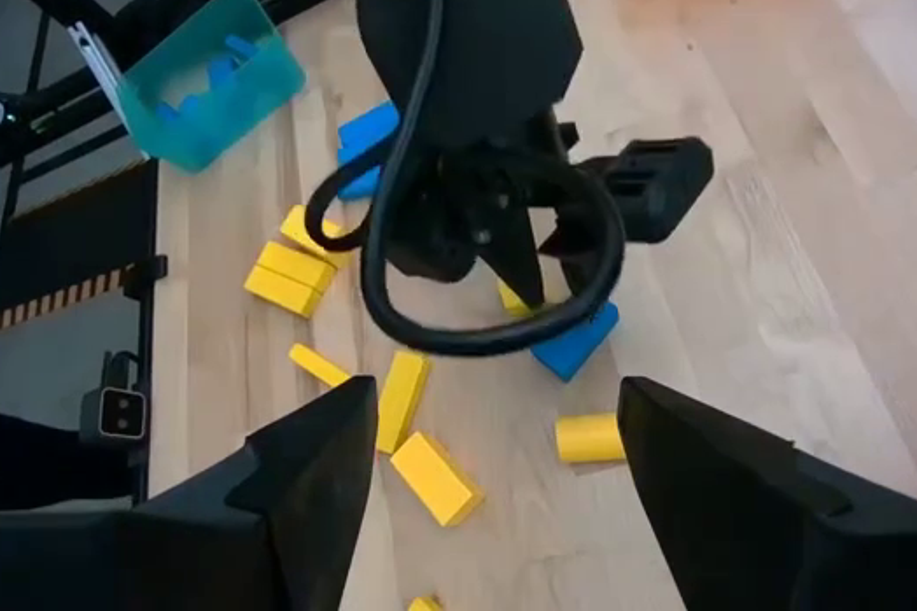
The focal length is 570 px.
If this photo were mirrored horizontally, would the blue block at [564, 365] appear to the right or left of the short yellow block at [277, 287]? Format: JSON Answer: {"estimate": "left"}
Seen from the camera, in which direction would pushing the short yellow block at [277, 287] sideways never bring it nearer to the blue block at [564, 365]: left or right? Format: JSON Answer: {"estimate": "left"}
